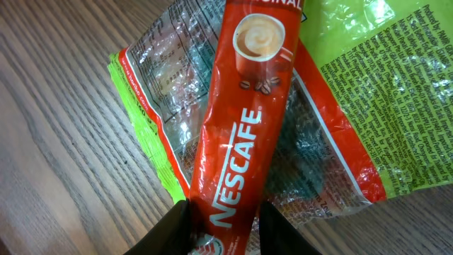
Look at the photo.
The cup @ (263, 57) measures 1.8 centimetres across.
